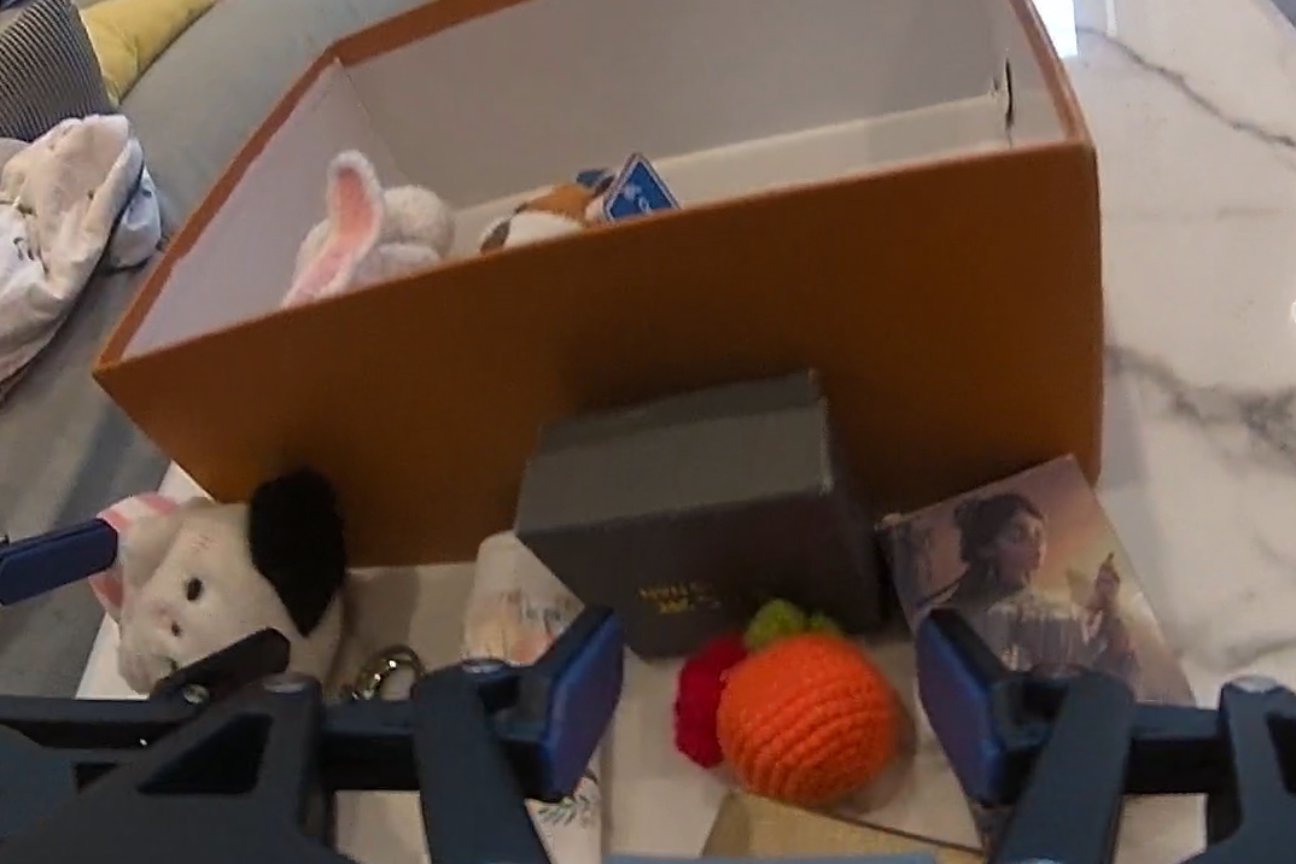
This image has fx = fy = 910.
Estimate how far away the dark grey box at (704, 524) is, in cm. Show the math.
Physical size ≈ 7.4 cm
Edge pixels: (535, 554), (856, 499)
Apparent size = √((856 - 535)² + (554 - 499)²) = 326 px
Depth = focal length · physical size / apparent size = 910 · 7.4 / 326 = 20.7 cm
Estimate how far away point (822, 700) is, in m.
0.189
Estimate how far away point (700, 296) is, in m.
0.193
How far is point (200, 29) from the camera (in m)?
1.046
